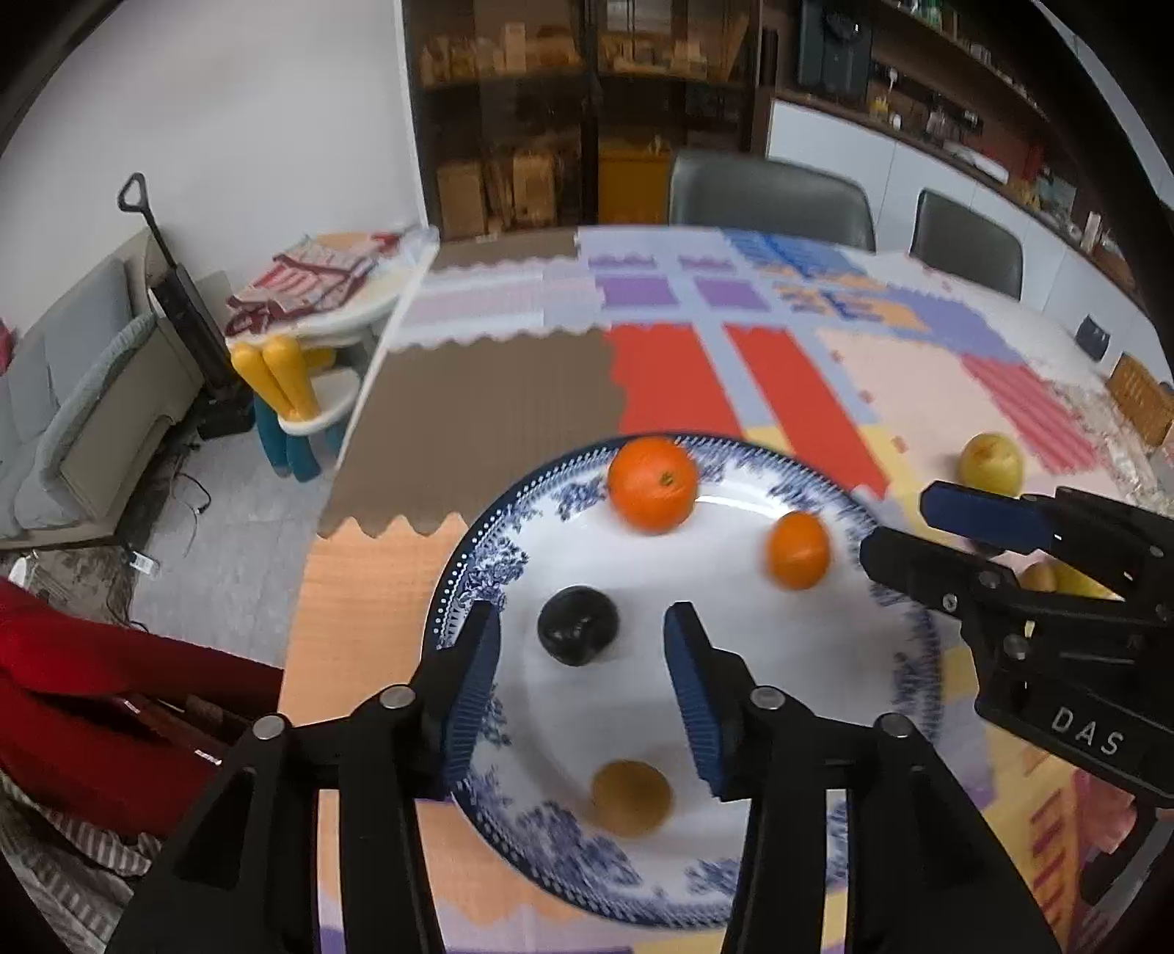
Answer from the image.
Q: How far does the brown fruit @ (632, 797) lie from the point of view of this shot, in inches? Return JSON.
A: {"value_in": 4.5}
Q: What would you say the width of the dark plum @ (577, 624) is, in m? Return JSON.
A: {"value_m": 0.029}
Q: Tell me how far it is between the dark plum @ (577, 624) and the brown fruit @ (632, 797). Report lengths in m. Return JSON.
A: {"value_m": 0.062}
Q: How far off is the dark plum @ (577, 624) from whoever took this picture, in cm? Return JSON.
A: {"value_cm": 15.0}
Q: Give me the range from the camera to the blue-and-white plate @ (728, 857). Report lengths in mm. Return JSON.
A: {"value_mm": 111}
